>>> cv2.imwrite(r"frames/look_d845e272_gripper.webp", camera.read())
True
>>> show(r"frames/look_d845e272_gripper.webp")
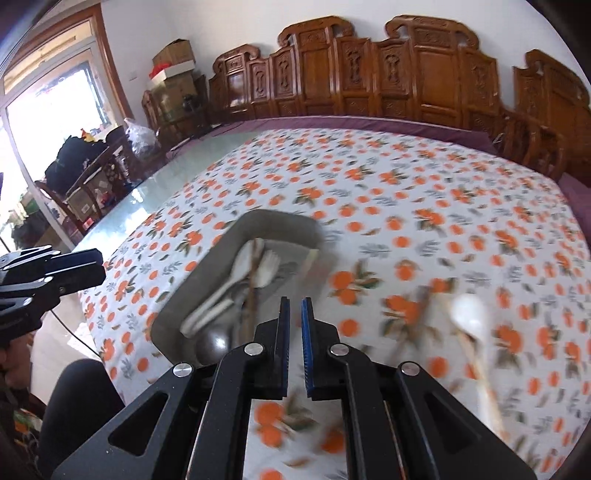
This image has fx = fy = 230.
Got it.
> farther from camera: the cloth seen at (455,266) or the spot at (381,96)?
spot at (381,96)
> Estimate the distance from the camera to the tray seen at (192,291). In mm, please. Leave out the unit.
241
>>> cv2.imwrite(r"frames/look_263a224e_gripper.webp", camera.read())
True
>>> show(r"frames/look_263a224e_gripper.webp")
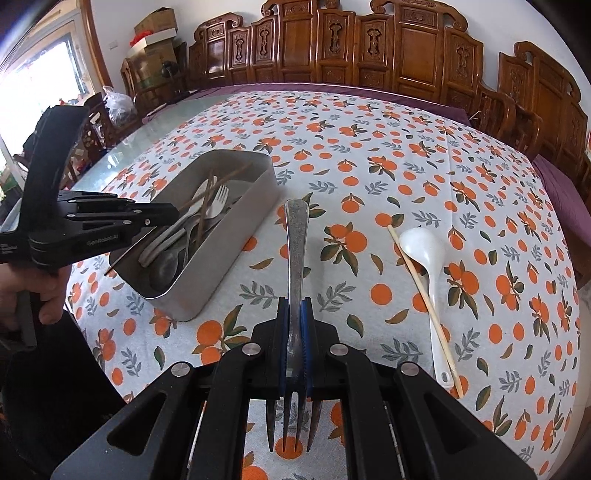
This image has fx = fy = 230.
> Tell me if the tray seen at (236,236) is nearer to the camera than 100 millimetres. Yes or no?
no
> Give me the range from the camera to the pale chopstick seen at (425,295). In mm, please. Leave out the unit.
182
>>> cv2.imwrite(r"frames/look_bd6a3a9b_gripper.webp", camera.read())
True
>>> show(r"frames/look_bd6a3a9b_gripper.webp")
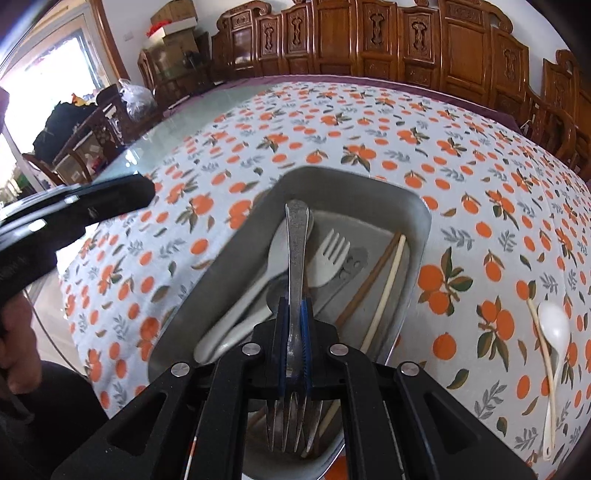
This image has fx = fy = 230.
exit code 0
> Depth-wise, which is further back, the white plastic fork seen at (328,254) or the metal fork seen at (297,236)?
white plastic fork
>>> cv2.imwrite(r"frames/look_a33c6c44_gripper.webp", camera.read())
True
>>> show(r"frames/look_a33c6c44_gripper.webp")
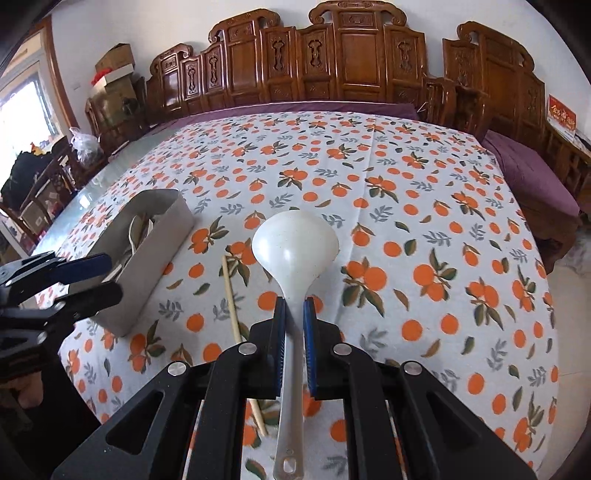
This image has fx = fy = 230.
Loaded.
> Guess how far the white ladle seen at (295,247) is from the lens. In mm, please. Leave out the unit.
128
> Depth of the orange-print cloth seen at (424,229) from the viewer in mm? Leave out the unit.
247
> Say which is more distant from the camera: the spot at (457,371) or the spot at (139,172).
spot at (139,172)
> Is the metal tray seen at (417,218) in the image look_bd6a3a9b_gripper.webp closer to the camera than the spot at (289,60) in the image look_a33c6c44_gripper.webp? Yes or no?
yes
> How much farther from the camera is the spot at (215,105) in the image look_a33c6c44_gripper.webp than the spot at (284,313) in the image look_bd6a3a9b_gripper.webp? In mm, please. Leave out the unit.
1166
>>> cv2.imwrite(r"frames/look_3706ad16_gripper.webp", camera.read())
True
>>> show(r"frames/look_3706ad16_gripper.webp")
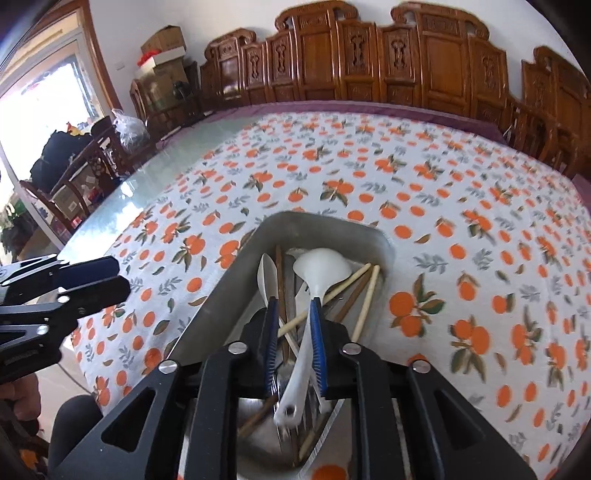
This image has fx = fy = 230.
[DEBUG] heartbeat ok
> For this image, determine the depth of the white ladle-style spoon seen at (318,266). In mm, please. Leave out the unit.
196
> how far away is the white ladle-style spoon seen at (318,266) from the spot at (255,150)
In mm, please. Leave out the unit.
372
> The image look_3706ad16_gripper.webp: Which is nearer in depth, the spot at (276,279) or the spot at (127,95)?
spot at (276,279)
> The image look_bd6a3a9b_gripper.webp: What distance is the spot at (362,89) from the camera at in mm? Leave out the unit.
453
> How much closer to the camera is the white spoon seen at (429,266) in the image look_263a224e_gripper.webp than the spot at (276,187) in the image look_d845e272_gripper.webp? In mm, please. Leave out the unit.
245
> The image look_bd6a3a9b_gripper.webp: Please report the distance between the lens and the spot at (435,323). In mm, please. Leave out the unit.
144
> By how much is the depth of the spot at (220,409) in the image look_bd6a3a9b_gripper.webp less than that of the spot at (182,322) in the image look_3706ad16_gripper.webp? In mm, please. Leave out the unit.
169
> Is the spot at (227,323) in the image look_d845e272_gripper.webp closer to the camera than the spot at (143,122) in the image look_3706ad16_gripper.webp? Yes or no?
yes
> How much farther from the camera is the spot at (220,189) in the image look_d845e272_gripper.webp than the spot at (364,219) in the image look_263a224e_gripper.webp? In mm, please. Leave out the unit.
231
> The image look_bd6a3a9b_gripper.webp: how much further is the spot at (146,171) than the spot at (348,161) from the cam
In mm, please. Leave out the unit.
114
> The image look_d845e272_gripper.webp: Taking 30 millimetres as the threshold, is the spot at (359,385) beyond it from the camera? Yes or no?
yes
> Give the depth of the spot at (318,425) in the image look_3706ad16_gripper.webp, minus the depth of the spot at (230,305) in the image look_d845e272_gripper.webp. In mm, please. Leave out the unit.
-125
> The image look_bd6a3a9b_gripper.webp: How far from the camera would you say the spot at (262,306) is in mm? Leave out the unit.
174
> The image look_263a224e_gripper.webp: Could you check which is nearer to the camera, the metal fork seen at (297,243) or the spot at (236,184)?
metal fork seen at (297,243)
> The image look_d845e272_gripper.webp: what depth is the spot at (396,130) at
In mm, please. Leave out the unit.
856
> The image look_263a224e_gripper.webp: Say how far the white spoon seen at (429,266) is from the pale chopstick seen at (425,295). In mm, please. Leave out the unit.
28
